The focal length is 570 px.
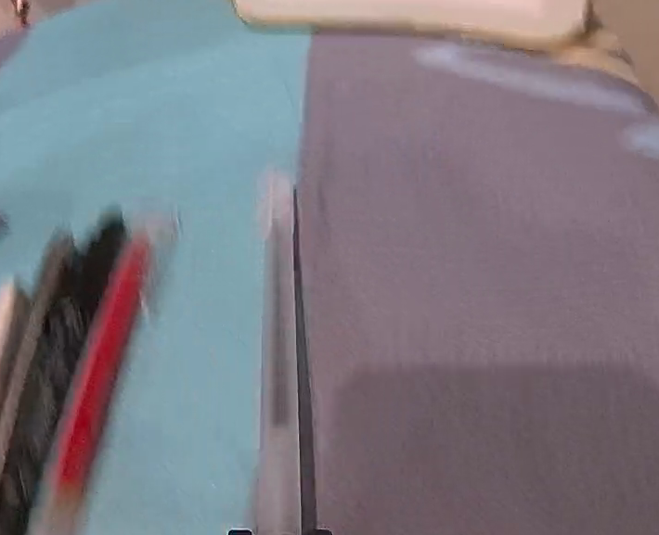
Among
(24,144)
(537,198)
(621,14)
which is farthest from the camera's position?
(621,14)

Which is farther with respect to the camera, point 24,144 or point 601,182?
point 24,144

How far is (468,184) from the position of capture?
19.6 centimetres

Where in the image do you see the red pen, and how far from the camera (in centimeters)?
(96,379), 16.0 centimeters

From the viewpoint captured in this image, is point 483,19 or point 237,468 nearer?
point 237,468

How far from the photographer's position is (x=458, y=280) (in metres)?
0.17

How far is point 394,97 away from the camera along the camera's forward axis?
23.9 centimetres

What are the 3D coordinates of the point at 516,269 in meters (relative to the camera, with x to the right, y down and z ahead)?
(0.057, -0.001, 0.169)

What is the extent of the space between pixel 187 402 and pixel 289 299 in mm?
42

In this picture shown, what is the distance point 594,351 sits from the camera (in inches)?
5.73

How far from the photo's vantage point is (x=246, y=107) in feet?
0.83

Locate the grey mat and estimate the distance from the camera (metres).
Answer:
(514, 286), 0.164 metres

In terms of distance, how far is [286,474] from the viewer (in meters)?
0.12

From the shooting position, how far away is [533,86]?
0.769 feet

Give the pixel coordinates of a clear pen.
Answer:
(282, 342)

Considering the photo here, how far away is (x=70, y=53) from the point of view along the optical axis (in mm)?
358

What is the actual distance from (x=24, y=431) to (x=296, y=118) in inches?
6.42

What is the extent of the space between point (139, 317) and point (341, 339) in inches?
2.65

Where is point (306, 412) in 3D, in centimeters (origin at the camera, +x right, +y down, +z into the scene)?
(-0.6, 3.8, 14.6)

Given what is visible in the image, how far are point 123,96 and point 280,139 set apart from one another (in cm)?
11.3
